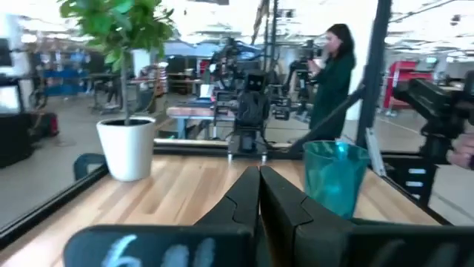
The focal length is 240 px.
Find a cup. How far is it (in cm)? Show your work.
Position in the image: (336, 159)
Edge pixels: (305, 168), (360, 185)
Size in pixels = √((360 - 305)² + (185 - 168)²) = 58 px
True size ≈ 7.7 cm
Distance = focal length · true size / size in pixels = 240 · 7.7 / 58 = 31.9 cm
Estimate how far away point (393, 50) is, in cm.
454.9
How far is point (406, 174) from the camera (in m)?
0.75
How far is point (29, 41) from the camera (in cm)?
422.2
